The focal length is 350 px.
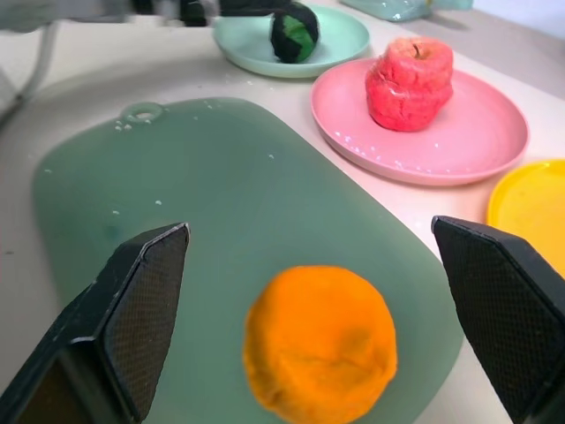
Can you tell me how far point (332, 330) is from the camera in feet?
0.456

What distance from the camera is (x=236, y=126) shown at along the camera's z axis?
320 millimetres

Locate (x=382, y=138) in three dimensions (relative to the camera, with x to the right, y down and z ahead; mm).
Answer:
(94, -66, 316)

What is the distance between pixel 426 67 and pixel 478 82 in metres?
0.099

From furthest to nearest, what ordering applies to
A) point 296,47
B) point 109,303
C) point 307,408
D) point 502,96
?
1. point 296,47
2. point 502,96
3. point 307,408
4. point 109,303

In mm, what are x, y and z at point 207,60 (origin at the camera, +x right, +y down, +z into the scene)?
(-84, -179, 415)

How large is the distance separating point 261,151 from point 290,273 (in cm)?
16.4

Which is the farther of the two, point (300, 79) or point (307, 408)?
point (300, 79)

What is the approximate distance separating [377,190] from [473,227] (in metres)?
0.194

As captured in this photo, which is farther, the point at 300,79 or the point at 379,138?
the point at 300,79

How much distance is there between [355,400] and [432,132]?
26.5cm

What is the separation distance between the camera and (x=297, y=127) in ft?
1.077

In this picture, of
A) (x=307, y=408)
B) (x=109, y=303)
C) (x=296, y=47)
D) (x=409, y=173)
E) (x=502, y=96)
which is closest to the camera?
(x=109, y=303)

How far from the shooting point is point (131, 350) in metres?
0.063

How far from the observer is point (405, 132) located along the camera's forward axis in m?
0.322

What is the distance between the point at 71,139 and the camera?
0.300 m

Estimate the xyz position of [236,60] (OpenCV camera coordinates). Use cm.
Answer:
(-4.8, -17.2, 39.8)

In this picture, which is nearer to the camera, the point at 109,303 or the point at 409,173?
the point at 109,303

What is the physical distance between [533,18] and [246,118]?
500 mm

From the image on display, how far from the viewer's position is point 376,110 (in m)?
0.315

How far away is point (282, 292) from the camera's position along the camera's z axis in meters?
0.149

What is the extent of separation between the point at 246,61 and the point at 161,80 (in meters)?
0.096

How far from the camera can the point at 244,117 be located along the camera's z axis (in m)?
0.331
